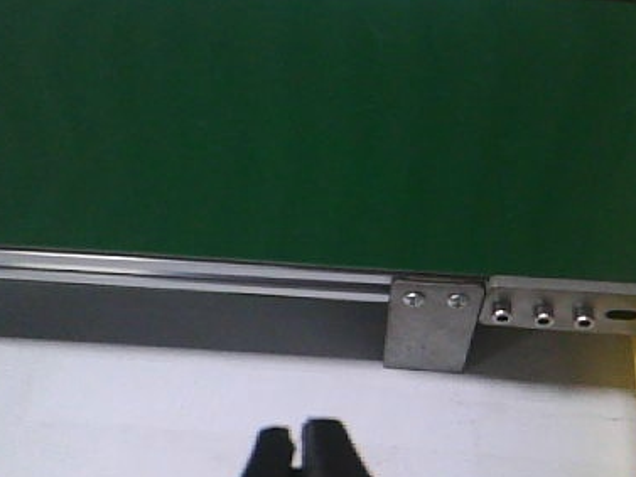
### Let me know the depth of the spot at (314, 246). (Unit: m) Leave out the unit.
0.296

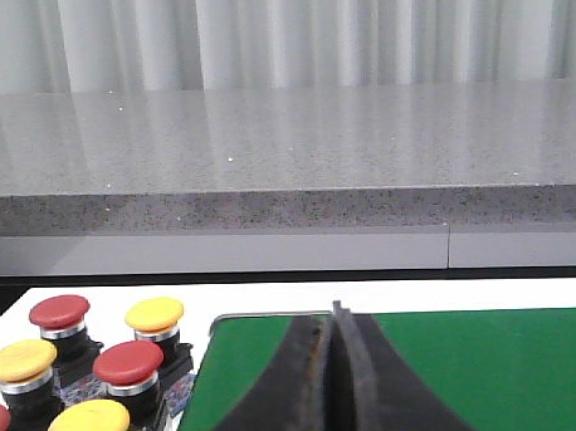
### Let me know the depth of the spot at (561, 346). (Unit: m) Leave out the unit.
0.355

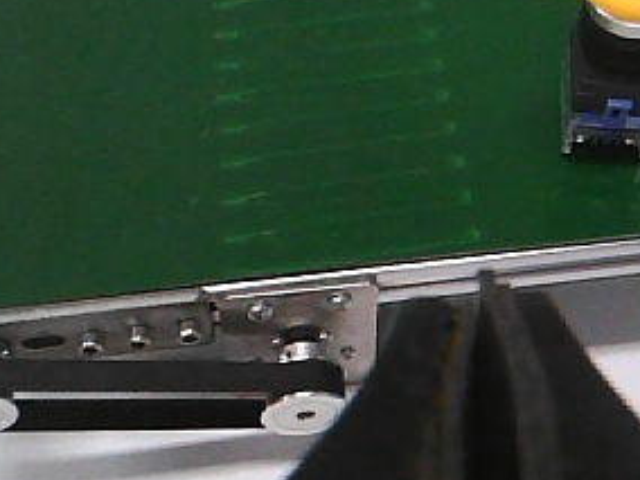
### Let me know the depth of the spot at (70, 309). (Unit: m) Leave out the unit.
0.346

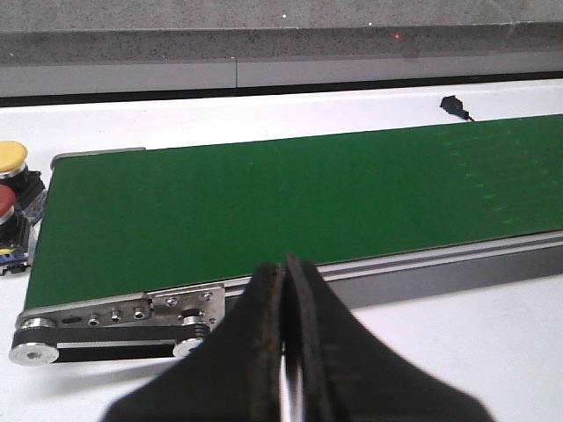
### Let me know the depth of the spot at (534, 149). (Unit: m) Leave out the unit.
0.437

